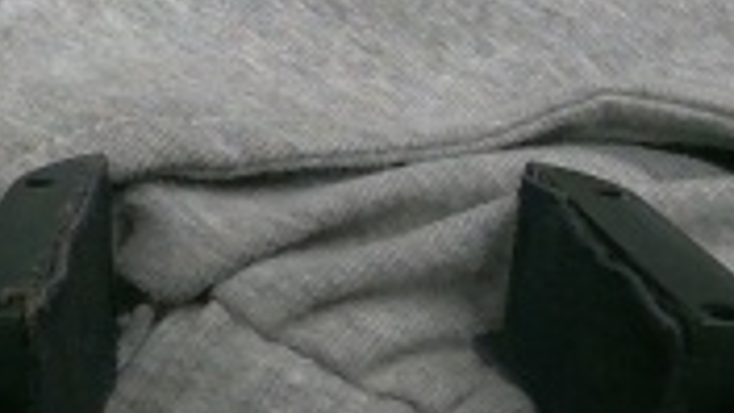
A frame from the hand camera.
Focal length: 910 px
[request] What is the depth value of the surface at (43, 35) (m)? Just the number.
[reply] 0.115
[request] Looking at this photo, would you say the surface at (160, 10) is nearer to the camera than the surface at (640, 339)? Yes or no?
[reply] no
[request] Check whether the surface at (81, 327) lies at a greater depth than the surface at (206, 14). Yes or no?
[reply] no
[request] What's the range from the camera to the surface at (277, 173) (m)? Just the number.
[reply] 0.105
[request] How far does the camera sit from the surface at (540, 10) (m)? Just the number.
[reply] 0.125
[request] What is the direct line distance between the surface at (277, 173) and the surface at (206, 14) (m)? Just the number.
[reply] 0.029
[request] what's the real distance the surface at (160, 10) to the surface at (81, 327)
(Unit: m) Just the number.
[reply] 0.055
